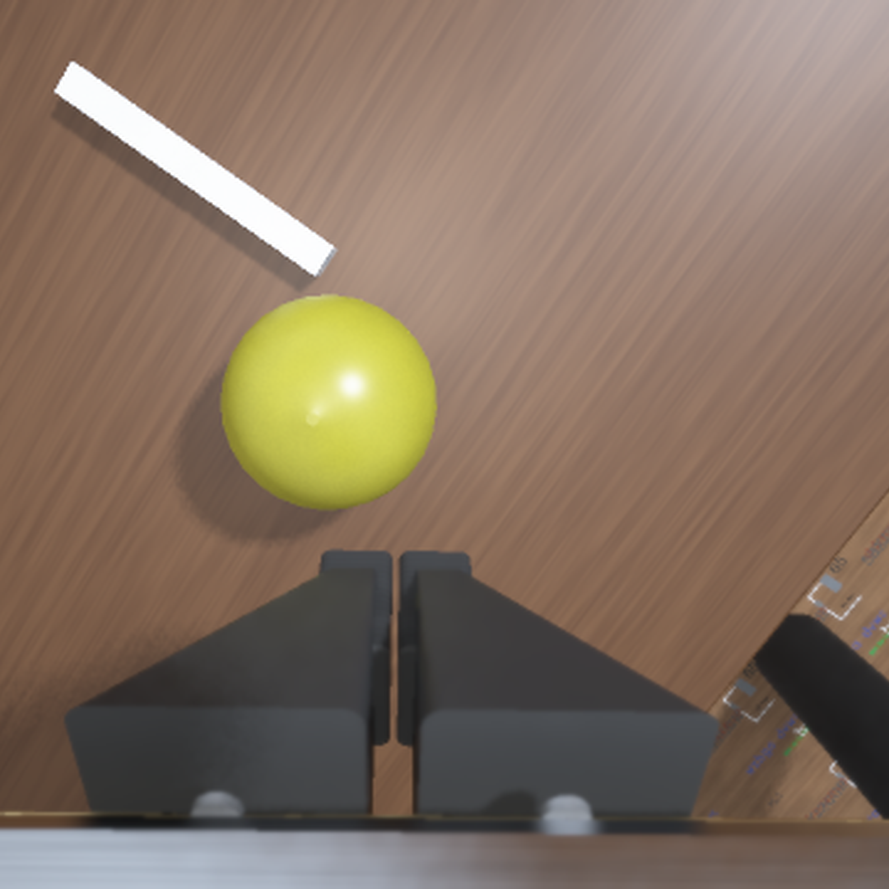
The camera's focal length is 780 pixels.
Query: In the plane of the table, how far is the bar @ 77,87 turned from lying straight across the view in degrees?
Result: 35 deg
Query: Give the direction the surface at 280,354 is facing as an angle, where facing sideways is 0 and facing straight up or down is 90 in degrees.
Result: 53 deg
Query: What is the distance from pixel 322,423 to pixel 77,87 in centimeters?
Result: 12.5cm
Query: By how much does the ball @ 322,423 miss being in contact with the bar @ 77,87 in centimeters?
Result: 1.1cm
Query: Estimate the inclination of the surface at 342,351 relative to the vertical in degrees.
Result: 54 deg
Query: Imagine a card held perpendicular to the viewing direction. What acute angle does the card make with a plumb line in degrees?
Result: 79 deg
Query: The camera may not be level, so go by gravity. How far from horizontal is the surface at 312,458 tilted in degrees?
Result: 20 deg
